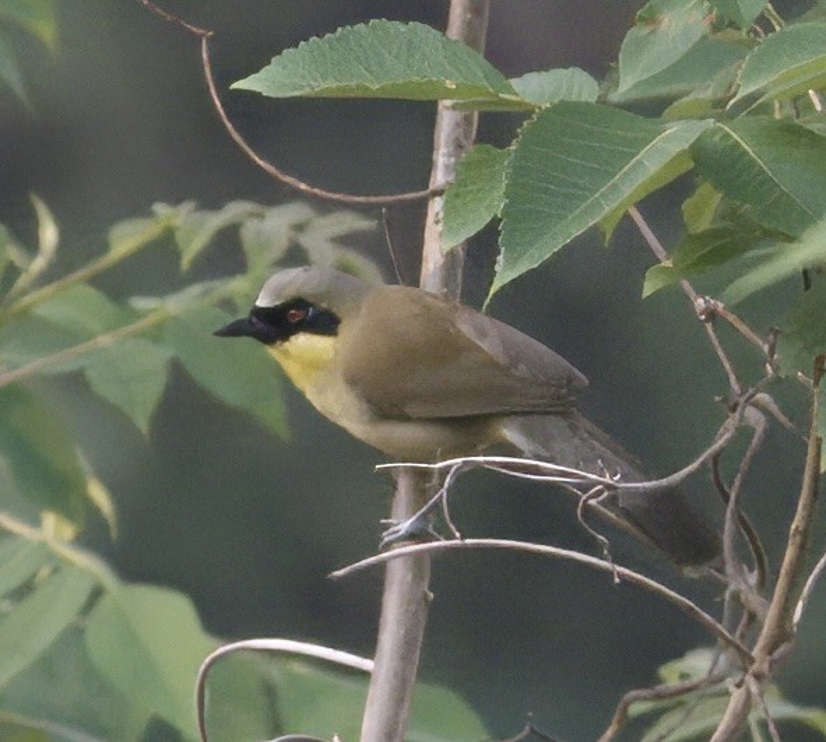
Distance of the thin twig @ x=561, y=555 from the lens? Answer in inches. Leave out the unit. Answer: 39.1
what is distance of the green leaf @ x=380, y=67 to the camera
Answer in inches. Leave out the unit. Answer: 38.4
Tell me the distance between the camera and pixel x=522, y=186. Answer in inches. Leave out the unit. Answer: 37.3
